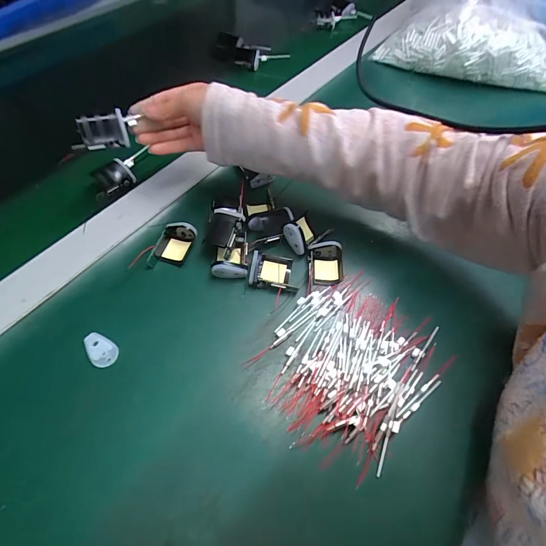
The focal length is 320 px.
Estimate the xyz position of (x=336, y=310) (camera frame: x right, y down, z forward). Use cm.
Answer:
(6.4, 3.8, 32.5)

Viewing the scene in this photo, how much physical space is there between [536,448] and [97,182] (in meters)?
0.46

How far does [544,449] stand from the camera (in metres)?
0.19

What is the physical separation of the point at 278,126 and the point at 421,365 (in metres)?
0.26

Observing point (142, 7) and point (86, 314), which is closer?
point (86, 314)

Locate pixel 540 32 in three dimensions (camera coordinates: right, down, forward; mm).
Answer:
(463, -416, 559)

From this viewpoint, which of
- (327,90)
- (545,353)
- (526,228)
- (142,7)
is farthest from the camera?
(142,7)

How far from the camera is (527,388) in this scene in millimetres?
229

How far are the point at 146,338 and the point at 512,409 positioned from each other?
0.995ft

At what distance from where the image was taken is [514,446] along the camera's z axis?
0.21 m

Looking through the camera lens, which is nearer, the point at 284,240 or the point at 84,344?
the point at 84,344

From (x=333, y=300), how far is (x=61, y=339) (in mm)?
259

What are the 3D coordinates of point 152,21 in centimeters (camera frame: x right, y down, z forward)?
(-28.3, -59.4, 76.1)

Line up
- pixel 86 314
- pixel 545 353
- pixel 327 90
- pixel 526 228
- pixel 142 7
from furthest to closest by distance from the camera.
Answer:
pixel 142 7
pixel 327 90
pixel 86 314
pixel 526 228
pixel 545 353

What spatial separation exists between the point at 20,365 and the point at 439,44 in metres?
0.73

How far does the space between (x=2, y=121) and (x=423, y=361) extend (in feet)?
2.78

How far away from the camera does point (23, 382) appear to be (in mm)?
274

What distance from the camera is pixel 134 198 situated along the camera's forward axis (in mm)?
384

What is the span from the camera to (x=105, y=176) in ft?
1.25

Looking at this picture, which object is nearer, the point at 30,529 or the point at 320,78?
the point at 30,529

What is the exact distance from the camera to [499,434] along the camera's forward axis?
9.53 inches

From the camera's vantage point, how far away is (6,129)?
0.65 metres

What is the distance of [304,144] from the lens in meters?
0.30
